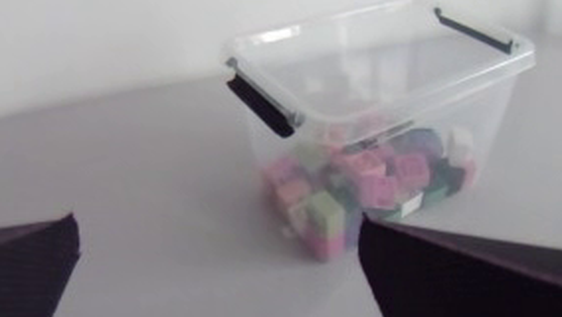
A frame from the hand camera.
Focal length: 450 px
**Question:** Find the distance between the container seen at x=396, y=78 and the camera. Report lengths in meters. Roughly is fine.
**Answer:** 0.55

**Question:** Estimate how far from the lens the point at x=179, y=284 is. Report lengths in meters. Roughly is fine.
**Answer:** 0.41

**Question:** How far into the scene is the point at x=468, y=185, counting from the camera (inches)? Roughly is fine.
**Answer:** 20

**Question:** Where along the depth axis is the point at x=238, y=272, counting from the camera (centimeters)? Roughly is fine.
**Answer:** 42

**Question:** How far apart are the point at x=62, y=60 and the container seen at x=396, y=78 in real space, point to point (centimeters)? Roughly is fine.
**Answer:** 52

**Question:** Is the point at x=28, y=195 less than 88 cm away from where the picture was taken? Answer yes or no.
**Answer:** Yes

